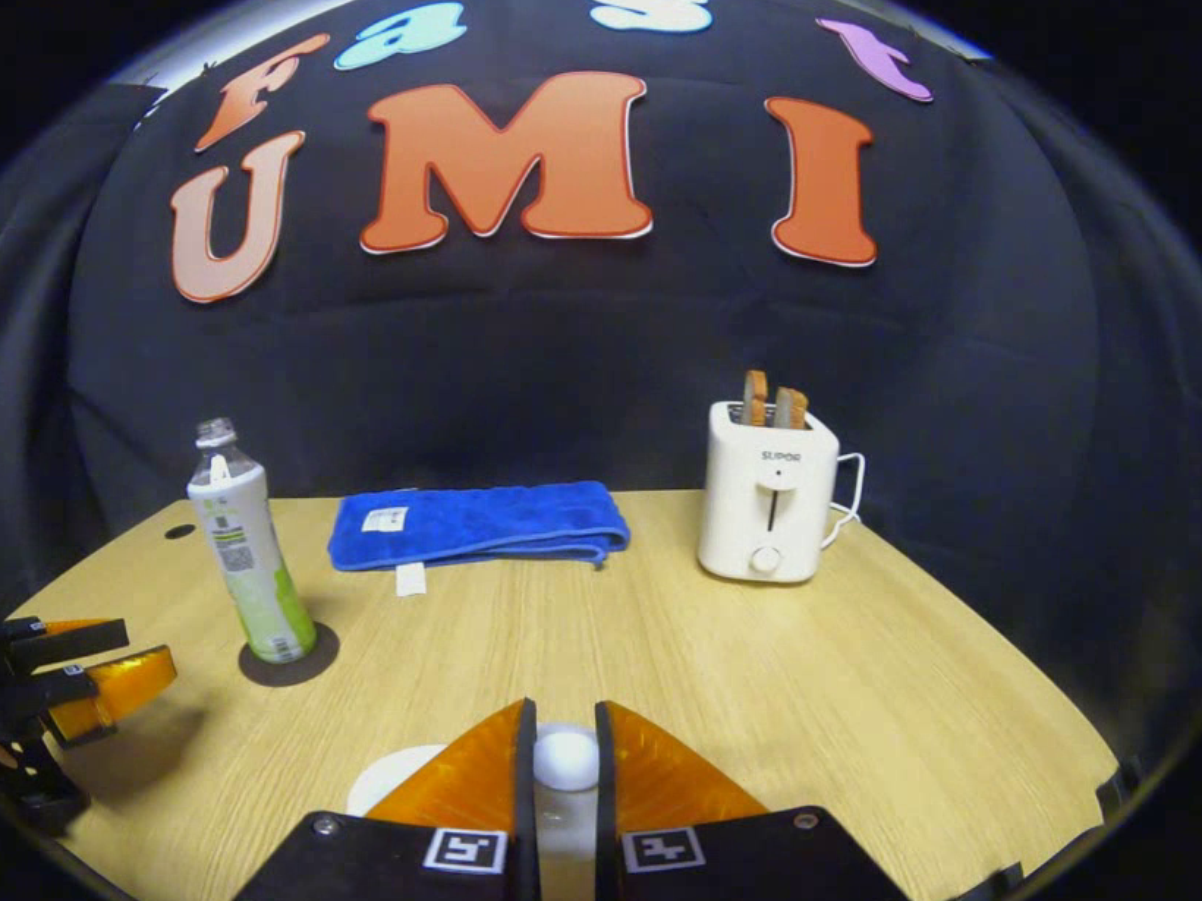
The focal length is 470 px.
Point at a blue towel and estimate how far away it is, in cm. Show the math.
Pixel: (474, 525)
Edges: (332, 530), (624, 522)
Span in the image = √((624 - 332)² + (530 - 522)²) = 292 px
Physical span ≈ 36.4 cm
Depth = focal length × physical span / span in the image = 470 × 36.4 / 292 = 58.6 cm
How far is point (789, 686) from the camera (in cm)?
30.7
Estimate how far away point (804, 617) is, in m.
0.40
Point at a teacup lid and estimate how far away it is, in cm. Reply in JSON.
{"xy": [563, 761], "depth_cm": 11.5}
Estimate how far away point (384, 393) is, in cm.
62.4
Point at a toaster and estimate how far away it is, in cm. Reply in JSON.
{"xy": [768, 494], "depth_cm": 42.6}
